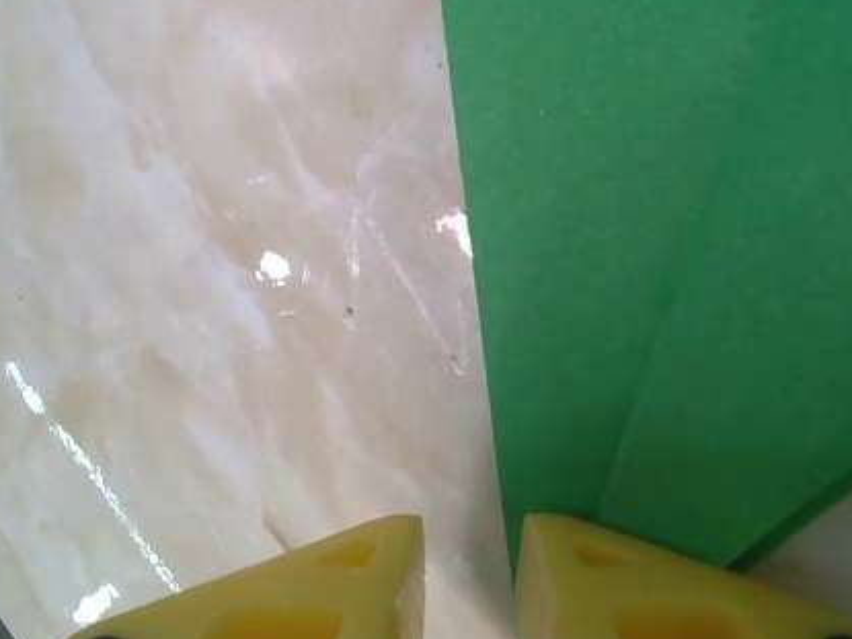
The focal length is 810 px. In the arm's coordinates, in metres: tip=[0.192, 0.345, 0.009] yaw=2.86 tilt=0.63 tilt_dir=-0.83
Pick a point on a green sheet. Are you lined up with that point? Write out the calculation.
Green sheet: pixel (787, 7)
Going straight down, the gripper lands at: (491, 543)
Gap right in the image ≈ 0.031 m
Gap up in the image ≈ 0.058 m
Image right, in the arm's axes = (cos(yaw), sin(yaw)) = (cos(2.86), sin(2.86)) = (-0.961, 0.278)
Image up, in the arm's axes = (-sin(yaw), cos(yaw)) = (-0.278, -0.961)
Move = gap right × image right + gap up × image up = 0.031 × (-0.961, 0.278) + 0.058 × (-0.278, -0.961) = (-0.046, -0.047) m
New position = tip + move = (0.192, 0.345) + (-0.046, -0.047) = (0.146, 0.298) m
Distance to move = √((-0.046)² + (-0.047)²) = 0.066 m
Lined up (within 0.02 m)? 0.066 ≥ 0.02, so no
